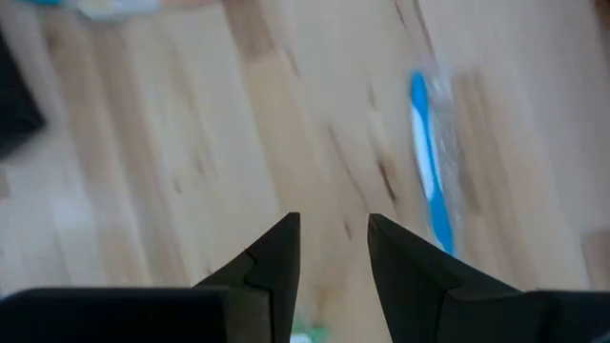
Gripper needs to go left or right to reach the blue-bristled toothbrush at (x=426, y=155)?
Right.

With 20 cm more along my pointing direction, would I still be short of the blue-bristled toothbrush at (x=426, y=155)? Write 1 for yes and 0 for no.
0

